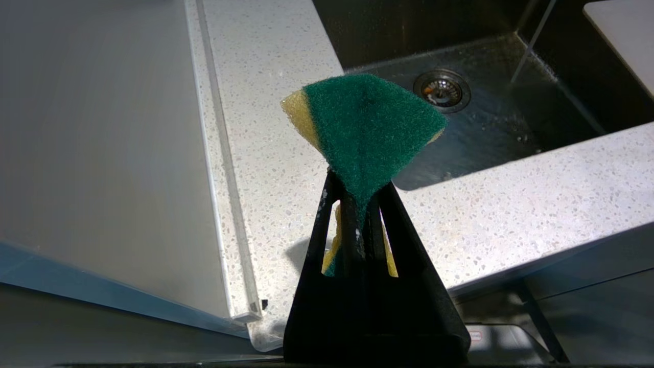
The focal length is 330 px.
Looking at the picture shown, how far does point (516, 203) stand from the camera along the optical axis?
269 millimetres

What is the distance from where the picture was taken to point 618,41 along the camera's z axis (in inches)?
16.13

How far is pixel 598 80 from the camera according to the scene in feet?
1.744

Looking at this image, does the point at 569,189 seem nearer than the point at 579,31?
Yes

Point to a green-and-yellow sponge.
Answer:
(366, 128)

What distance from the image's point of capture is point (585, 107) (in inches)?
23.29

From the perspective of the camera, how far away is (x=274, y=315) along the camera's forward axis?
0.218 meters

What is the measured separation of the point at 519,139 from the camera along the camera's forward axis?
0.542 metres

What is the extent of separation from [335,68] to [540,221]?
0.225m

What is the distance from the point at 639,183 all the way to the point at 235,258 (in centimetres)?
33.5

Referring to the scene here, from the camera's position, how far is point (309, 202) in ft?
0.823

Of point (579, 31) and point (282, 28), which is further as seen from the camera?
point (579, 31)

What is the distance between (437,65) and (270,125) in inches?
17.23

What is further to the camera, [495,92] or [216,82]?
[495,92]

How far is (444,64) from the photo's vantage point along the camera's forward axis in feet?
1.975

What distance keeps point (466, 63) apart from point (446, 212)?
451 mm

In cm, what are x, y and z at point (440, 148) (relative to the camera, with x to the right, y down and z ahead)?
(17.7, -6.2, 51.9)

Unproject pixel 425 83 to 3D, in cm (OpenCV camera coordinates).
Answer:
(17.1, -18.2, 57.9)
